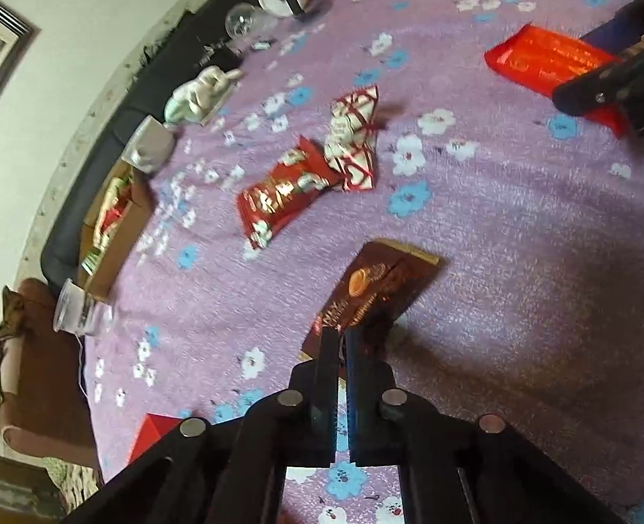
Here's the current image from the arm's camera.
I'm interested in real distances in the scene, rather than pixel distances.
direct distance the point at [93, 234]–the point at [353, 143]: 25 in
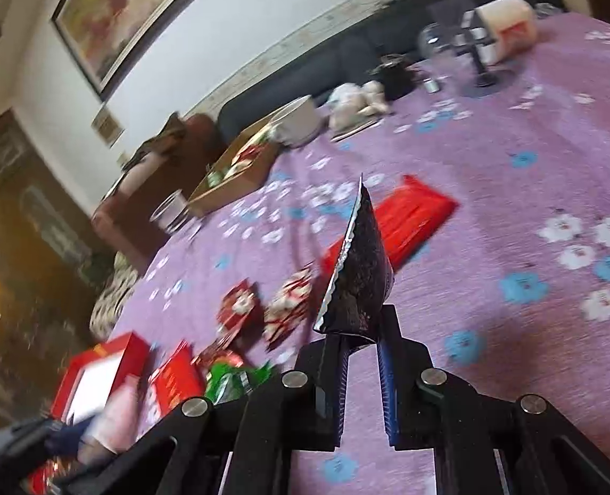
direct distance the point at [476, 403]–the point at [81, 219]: 150 in
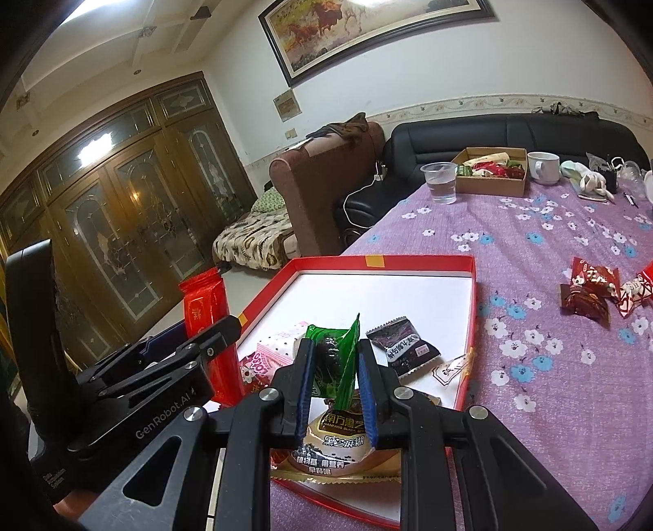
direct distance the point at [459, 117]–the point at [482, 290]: 63 in
